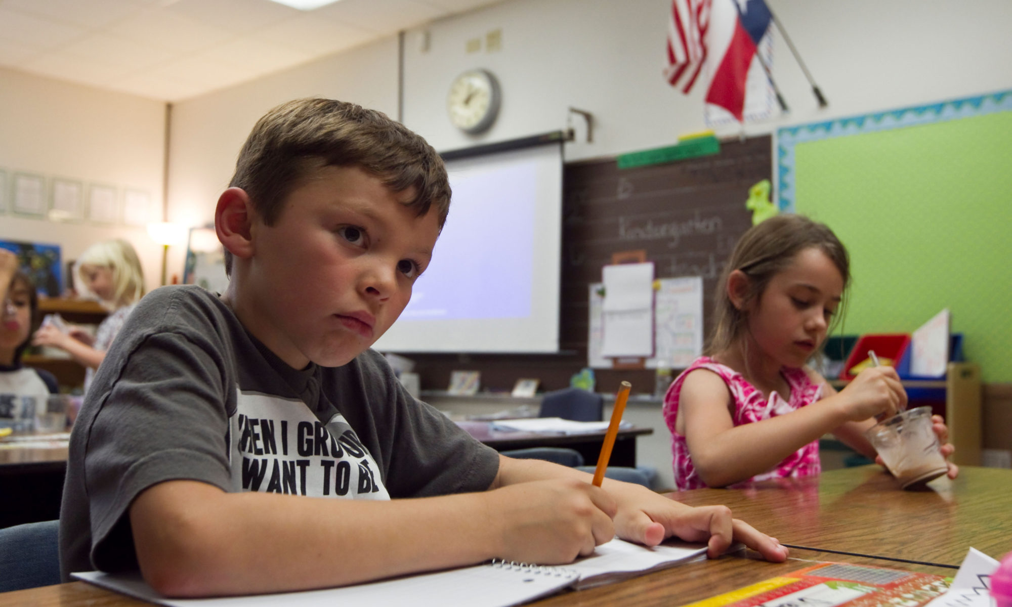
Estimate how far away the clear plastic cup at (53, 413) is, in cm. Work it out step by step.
Edges: (52, 394), (51, 433)
Real span ≈ 10.8 cm
Apparent span = √((52 − 51)² + (433 − 394)²) = 39 px
Focal length ≈ 850 px
Distance = focal length × real span / apparent span = 850 × 10.8 / 39 = 235.4 cm
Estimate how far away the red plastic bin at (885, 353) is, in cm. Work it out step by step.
Edges: (839, 378), (910, 335)
Real span ≈ 34.0 cm
Apparent span = √((910 − 839)² + (378 − 335)²) = 83 px
Distance = focal length × real span / apparent span = 850 × 34.0 / 83 = 348.2 cm
